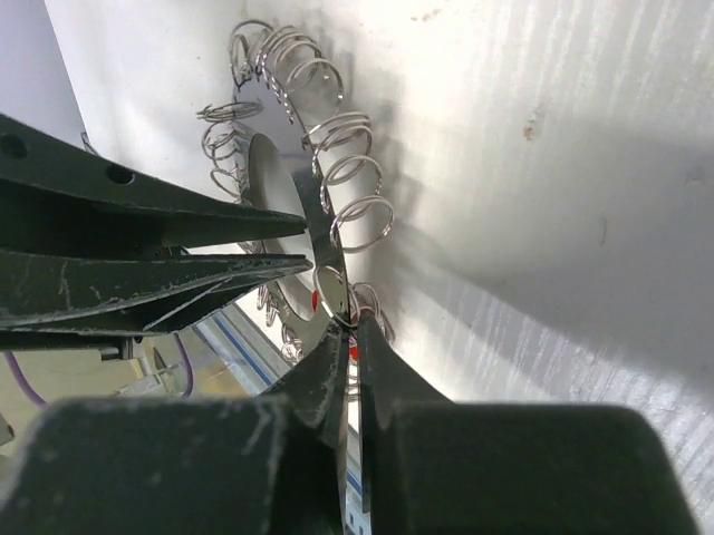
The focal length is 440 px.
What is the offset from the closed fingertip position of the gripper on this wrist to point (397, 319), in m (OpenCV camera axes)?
(0.017, 0.002, 0.028)

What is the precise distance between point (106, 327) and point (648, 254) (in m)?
0.181

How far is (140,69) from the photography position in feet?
1.096

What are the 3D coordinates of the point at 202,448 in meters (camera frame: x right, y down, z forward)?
(-0.011, 0.013, 0.032)

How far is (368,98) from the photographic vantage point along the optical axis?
148 mm

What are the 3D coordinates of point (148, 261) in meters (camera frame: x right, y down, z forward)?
(-0.077, -0.003, 0.159)

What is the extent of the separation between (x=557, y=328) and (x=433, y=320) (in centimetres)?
4.9

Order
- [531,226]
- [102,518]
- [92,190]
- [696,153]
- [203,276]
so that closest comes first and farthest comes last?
1. [102,518]
2. [696,153]
3. [531,226]
4. [92,190]
5. [203,276]

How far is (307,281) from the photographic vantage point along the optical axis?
0.209m

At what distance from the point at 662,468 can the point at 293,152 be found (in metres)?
0.158

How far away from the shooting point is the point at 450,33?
11.5cm

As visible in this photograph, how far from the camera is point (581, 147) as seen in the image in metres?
0.099

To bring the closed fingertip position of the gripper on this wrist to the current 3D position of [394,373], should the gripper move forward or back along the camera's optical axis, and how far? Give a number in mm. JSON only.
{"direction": "back", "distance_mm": 57}

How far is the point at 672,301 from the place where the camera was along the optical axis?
0.310 feet

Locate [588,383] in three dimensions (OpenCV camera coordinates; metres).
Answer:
(0.063, 0.031, 0.118)

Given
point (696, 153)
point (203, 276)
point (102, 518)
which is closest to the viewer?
point (102, 518)

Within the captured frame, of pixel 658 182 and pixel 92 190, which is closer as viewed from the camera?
pixel 658 182

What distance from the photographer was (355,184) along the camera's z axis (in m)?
0.169

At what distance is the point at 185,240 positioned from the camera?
190mm

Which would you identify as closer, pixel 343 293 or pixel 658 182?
pixel 658 182

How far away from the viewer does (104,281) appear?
14.7 centimetres

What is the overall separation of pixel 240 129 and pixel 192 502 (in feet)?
0.680

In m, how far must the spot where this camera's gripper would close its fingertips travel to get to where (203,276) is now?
0.064

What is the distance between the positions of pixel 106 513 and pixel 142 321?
0.173 m

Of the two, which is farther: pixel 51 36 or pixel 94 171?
pixel 51 36

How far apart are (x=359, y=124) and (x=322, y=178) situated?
0.023 m

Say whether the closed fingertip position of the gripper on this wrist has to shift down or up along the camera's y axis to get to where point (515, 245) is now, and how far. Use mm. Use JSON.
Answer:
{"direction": "up", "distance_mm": 25}
